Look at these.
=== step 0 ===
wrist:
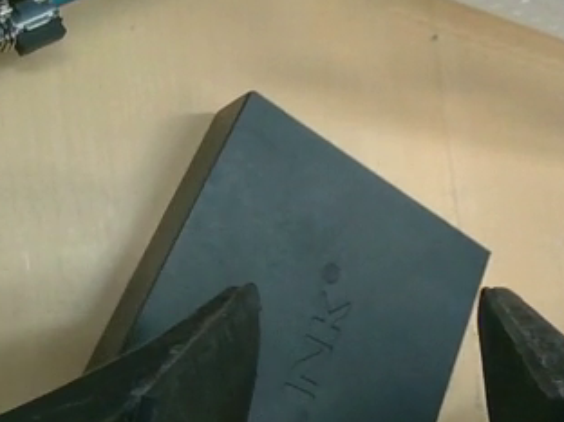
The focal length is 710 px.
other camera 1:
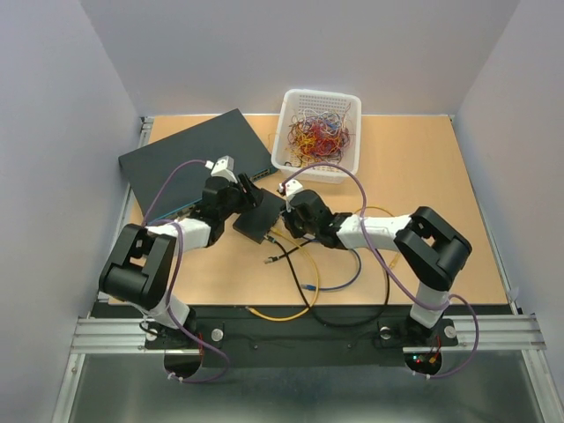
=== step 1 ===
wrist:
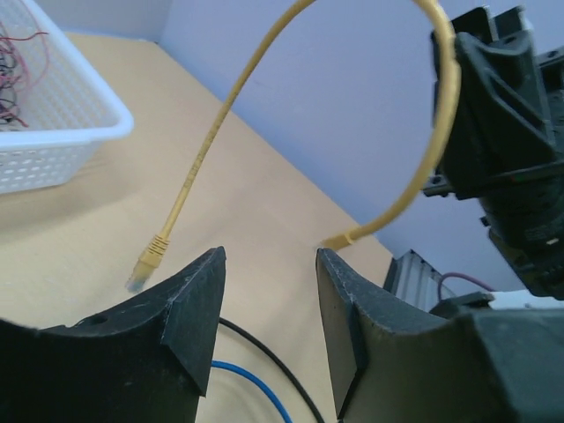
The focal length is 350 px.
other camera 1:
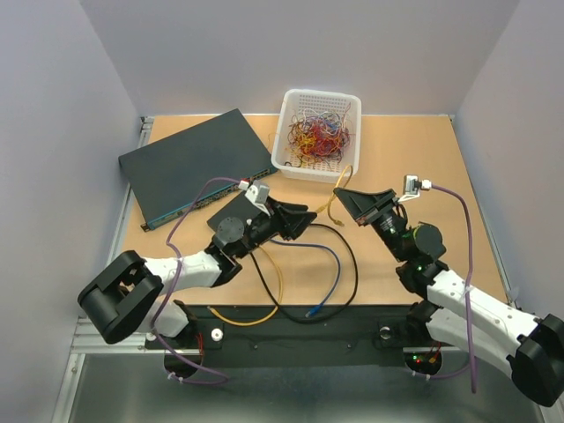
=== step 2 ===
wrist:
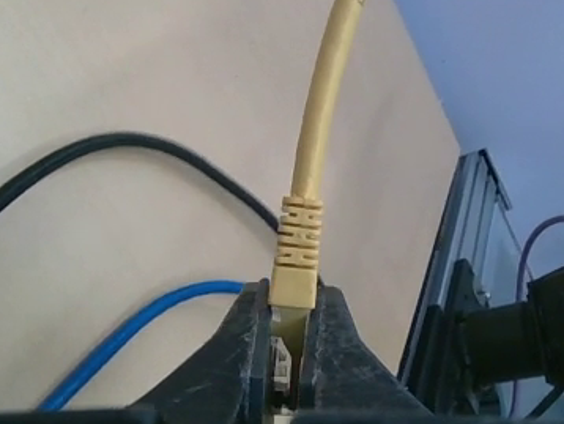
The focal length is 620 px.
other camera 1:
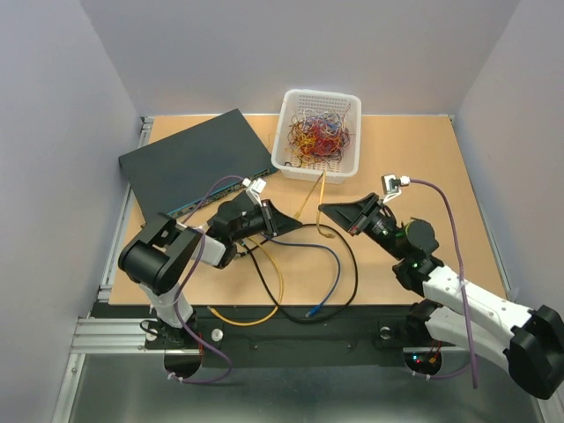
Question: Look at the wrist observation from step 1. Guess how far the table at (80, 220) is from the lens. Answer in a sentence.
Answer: Seen from the camera, the table at (80, 220) lies at a depth of 354 mm.

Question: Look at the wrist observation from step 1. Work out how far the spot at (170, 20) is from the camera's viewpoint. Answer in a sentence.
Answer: The picture puts the spot at (170, 20) at a depth of 764 mm.

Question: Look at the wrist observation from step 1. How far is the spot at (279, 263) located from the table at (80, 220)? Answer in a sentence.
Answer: A straight line from the spot at (279, 263) to the table at (80, 220) would be 253 mm long.

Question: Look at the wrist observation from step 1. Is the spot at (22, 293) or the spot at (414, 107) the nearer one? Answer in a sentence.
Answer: The nearer to the camera, of the spot at (22, 293) and the spot at (414, 107), is the spot at (22, 293).

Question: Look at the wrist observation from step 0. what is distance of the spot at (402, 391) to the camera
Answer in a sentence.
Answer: Looking through the camera, the spot at (402, 391) is about 210 mm away.

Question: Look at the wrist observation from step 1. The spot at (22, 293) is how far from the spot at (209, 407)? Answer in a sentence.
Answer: The Euclidean distance from the spot at (209, 407) to the spot at (22, 293) measures 183 mm.

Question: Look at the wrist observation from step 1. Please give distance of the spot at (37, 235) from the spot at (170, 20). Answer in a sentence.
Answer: The vector from the spot at (37, 235) to the spot at (170, 20) has a length of 638 mm.

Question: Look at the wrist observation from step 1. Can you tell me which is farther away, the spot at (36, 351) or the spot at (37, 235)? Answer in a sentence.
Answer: Of the spot at (36, 351) and the spot at (37, 235), the more remote from the camera is the spot at (37, 235).

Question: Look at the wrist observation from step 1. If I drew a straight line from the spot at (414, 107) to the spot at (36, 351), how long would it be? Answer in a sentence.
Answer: A straight line from the spot at (414, 107) to the spot at (36, 351) would be 683 mm long.

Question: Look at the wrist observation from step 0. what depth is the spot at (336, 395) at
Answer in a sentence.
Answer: Measured from the camera, the spot at (336, 395) is 200 mm away.

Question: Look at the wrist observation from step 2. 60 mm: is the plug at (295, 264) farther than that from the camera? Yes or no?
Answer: yes

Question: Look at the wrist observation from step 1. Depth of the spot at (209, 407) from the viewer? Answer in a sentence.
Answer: Seen from the camera, the spot at (209, 407) lies at a depth of 301 mm.

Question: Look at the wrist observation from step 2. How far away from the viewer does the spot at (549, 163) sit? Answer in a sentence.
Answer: The depth of the spot at (549, 163) is 727 mm.

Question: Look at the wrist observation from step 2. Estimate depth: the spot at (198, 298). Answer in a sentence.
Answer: The camera is separated from the spot at (198, 298) by 276 mm.

